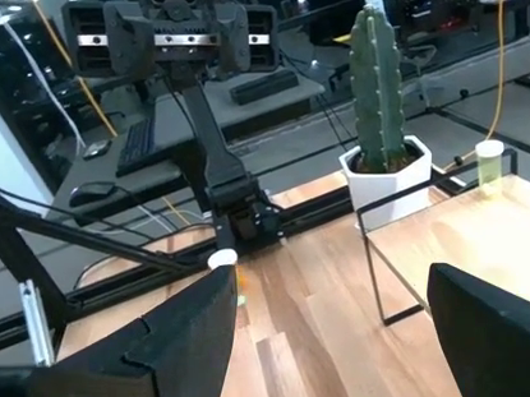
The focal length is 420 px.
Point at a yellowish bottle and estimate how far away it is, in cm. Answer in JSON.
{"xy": [488, 147], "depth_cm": 44.7}
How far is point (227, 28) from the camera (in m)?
0.389
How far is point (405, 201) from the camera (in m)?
0.625
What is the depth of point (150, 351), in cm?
6.2
